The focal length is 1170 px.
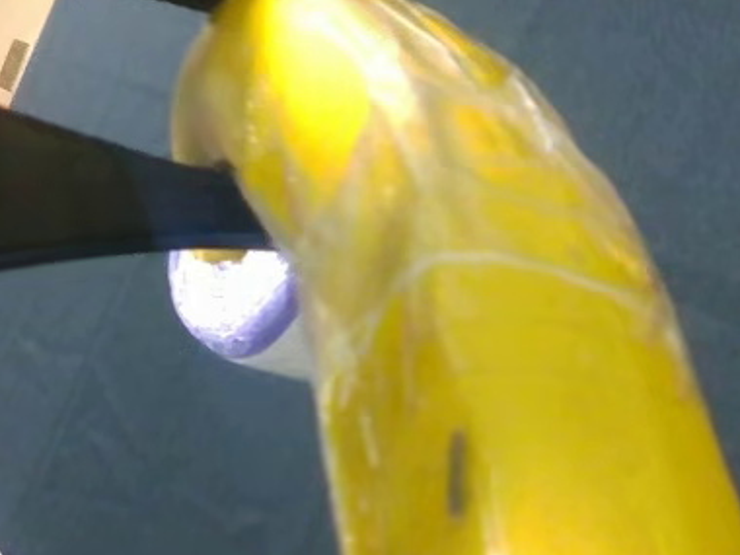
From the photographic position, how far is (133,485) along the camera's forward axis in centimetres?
54.5

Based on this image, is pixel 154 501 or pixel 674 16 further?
pixel 154 501

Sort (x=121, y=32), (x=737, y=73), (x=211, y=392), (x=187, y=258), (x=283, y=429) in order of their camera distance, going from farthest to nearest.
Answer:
(x=121, y=32) > (x=211, y=392) > (x=283, y=429) > (x=737, y=73) > (x=187, y=258)

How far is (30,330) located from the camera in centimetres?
66.9

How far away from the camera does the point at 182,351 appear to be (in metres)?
0.552

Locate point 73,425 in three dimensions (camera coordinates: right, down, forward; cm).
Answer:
(-15.2, 7.6, 60.1)

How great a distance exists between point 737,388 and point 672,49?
0.392ft

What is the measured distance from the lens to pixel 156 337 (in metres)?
0.572

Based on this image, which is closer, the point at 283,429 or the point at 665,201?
the point at 665,201

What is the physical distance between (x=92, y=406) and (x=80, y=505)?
5.1 cm

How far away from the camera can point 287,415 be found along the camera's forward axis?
0.483m

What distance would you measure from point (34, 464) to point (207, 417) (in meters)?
0.145

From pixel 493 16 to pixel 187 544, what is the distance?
254mm

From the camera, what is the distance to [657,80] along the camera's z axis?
39.1cm

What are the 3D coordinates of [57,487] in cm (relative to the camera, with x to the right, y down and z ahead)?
(-15.7, 10.6, 59.2)

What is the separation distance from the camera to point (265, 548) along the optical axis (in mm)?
465

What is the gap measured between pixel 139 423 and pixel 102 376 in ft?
0.160

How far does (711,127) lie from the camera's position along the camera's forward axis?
370 mm

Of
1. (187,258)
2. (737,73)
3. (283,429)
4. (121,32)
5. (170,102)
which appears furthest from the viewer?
(121,32)

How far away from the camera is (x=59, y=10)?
2.572 ft

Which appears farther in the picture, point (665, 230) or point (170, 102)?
point (170, 102)

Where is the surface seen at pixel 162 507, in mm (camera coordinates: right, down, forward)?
(-92, 102, 524)

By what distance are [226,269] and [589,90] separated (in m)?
0.158
